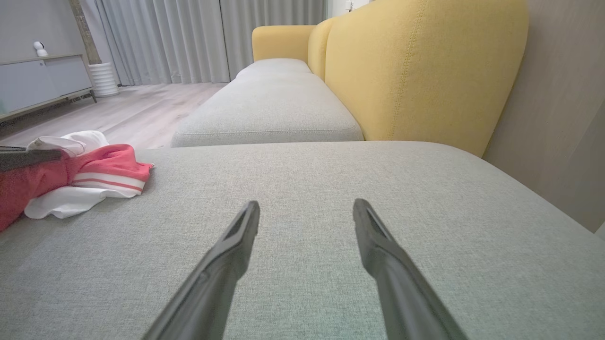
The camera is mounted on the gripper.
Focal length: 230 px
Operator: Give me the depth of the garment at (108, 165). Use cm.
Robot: 27.8 cm
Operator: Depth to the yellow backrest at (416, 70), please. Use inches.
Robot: 20.6 in
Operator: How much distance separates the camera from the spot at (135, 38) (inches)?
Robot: 124.9 in
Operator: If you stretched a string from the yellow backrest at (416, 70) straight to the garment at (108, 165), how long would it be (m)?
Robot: 0.600 m
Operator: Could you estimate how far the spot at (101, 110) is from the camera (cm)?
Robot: 224.3 cm
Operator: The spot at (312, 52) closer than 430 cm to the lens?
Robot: Yes
